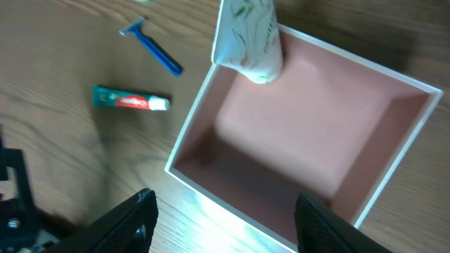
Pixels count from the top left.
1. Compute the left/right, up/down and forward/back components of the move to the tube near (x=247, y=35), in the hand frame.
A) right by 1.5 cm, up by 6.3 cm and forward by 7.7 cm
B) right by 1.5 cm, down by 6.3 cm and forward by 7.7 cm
A)
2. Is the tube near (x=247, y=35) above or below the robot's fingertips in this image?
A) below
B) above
B)
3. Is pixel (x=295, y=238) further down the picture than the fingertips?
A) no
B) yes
B)
